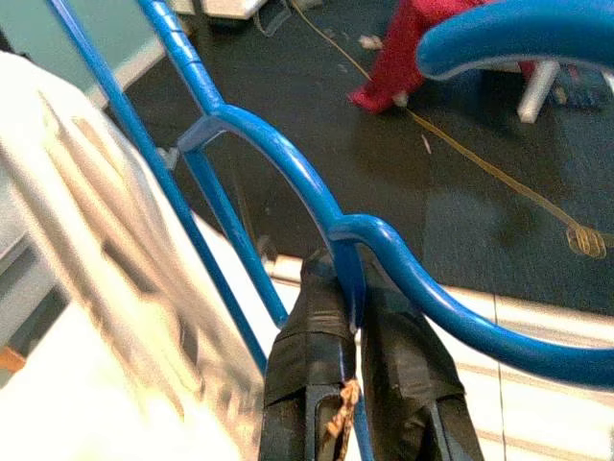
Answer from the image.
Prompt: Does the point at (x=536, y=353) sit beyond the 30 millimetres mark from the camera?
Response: Yes

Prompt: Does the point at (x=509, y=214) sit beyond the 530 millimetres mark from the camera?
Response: Yes

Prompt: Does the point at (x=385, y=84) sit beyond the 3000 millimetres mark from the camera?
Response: No

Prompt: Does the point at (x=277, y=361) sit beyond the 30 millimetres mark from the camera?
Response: Yes

